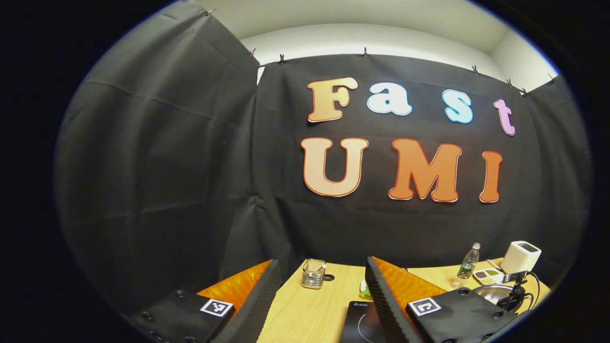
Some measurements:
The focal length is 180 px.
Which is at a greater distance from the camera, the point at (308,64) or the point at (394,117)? The point at (308,64)
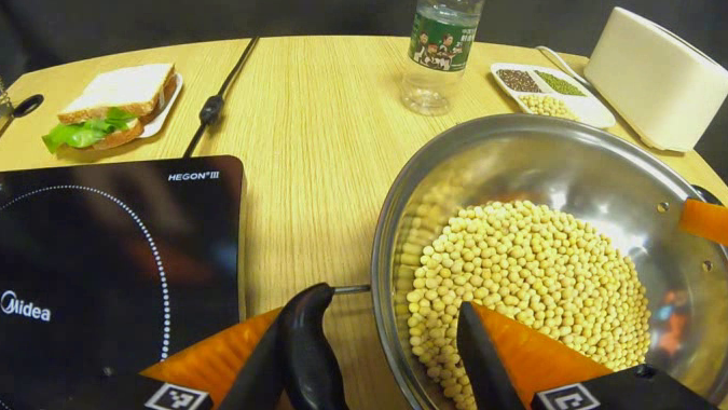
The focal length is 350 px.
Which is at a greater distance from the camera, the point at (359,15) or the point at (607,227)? The point at (359,15)
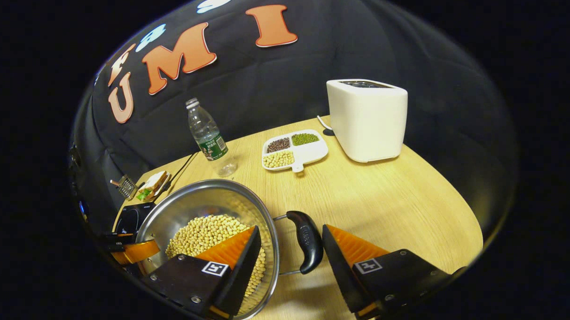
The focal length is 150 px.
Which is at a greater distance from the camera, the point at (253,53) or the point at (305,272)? The point at (253,53)
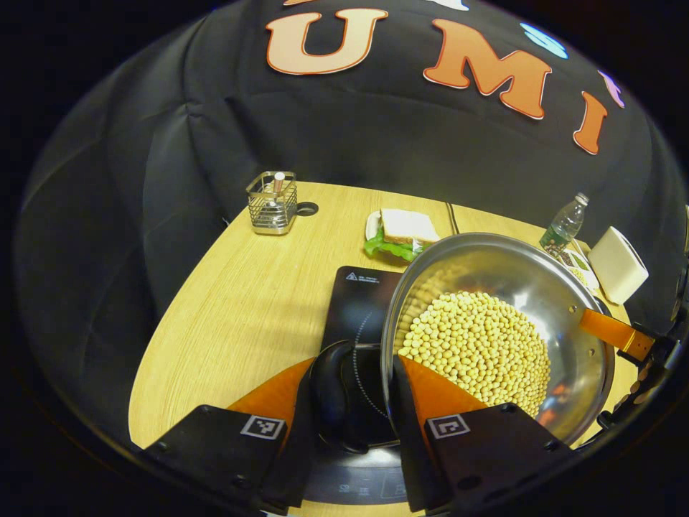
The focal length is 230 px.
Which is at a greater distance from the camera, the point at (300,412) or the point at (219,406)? The point at (219,406)
